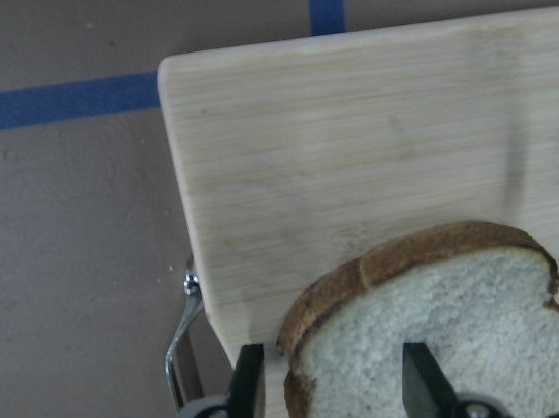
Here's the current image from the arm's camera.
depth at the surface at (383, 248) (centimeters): 14.6
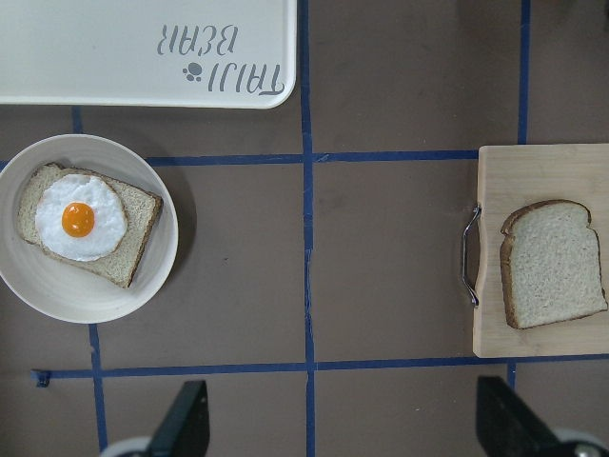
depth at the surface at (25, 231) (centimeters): 46.5
